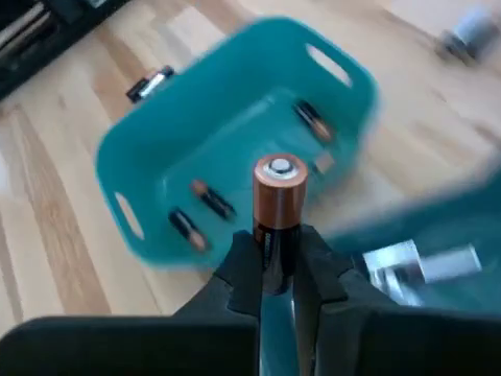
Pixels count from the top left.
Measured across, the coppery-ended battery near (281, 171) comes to 13 millimeters.
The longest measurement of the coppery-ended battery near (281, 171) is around 37 millimeters.
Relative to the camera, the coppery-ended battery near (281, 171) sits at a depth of 89 millimeters.
